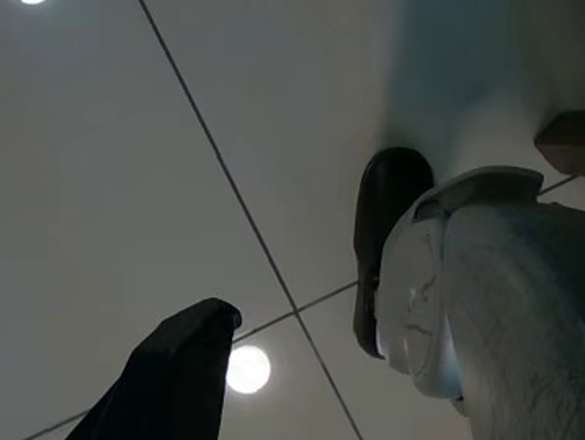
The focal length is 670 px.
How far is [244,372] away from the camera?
629 mm

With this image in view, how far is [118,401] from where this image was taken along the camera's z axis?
8.3 cm

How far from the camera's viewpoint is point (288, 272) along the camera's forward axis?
62.5cm

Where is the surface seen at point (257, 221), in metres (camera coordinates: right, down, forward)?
(-0.030, 0.002, 0.619)

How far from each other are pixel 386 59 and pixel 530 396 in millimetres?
513

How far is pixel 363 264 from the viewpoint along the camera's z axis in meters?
0.574

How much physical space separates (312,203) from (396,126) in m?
0.104

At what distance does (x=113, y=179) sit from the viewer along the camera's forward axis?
613mm

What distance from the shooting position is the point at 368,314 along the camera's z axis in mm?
588

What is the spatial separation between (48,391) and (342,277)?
292mm

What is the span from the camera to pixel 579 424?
102 millimetres

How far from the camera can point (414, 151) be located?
58.8 centimetres

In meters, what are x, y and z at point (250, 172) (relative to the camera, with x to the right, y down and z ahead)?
(-0.036, -0.043, 0.615)

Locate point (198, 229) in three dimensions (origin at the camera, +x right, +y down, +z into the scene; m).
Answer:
(-0.083, 0.009, 0.619)

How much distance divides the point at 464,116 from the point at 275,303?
24.7cm

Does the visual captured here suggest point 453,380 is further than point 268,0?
No

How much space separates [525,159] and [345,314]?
0.731 ft

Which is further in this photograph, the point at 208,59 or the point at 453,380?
the point at 208,59

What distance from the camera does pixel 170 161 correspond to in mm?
612

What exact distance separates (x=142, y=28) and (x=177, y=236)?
184mm
